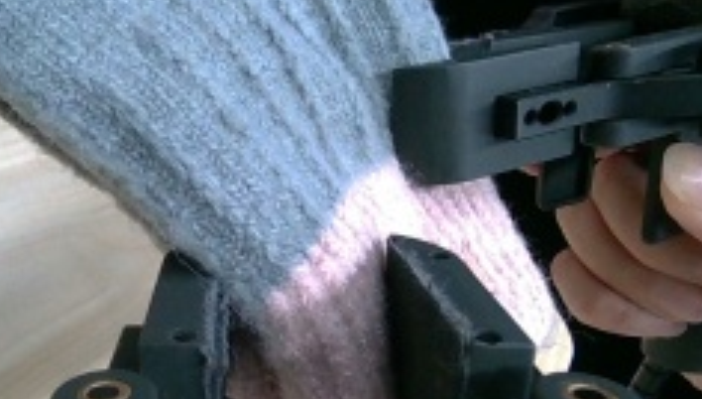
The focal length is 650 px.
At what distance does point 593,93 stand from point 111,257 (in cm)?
18.4

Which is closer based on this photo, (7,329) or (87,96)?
(87,96)

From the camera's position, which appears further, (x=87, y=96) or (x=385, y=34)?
(x=385, y=34)

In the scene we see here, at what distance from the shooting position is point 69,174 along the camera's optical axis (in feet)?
0.834

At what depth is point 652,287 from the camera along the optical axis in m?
0.217

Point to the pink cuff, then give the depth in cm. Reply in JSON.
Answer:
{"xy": [319, 370], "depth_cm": 8.9}

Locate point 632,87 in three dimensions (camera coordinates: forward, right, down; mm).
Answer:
(141, 55, -22)

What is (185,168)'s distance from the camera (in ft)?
0.271

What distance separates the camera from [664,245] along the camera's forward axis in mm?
205

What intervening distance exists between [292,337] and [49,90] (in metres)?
0.045

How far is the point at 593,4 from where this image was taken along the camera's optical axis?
0.210 meters

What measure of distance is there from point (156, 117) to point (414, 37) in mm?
67

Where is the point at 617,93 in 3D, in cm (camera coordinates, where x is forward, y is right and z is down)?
(14.2, 5.3, -2.1)

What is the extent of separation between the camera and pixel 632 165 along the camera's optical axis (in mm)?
209

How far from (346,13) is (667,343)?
0.179 m

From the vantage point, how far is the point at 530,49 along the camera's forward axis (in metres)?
0.143

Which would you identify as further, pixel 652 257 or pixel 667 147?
pixel 652 257

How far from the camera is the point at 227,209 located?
85 millimetres
